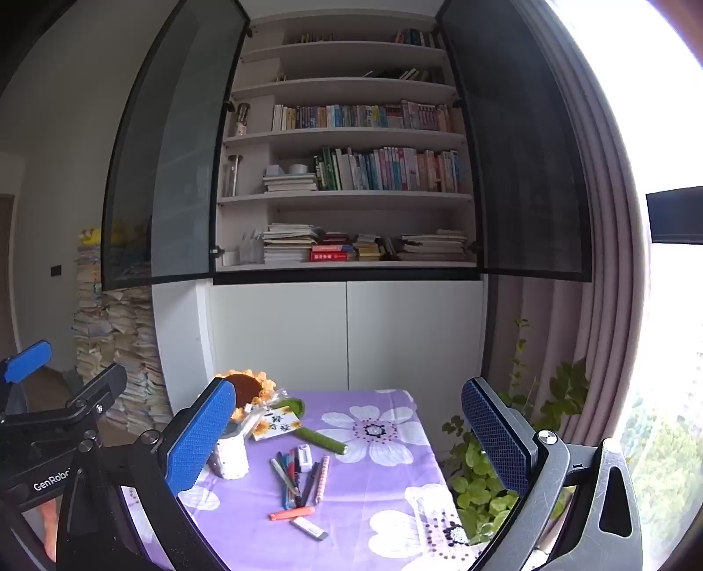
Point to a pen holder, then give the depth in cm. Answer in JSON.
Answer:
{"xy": [230, 457], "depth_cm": 36.9}

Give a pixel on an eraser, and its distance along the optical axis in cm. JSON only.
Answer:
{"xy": [309, 527], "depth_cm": 27.9}

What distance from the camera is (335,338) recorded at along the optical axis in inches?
37.54

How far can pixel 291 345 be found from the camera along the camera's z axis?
3.131ft

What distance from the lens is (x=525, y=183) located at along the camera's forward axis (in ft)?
2.093

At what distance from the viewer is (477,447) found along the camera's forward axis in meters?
0.566

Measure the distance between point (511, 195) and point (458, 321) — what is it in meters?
0.495

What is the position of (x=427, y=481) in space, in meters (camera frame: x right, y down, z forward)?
(0.135, 0.313, 0.378)

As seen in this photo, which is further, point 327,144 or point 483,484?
point 327,144

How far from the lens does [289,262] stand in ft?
3.167

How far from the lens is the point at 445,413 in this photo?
39.66 inches

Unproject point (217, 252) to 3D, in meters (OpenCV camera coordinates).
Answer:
(-0.499, -0.183, 0.933)

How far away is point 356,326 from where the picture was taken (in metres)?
0.949

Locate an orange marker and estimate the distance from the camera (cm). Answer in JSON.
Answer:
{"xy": [293, 513], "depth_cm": 30.4}

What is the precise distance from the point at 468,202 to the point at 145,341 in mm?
1508

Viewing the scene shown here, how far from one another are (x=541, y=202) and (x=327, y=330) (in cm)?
81.1

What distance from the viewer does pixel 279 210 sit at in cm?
114.3

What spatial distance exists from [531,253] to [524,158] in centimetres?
29.8

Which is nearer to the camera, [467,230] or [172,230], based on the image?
[172,230]

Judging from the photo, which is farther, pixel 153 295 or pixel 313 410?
pixel 153 295

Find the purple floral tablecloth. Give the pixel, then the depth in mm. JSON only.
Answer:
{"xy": [373, 483], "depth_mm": 387}
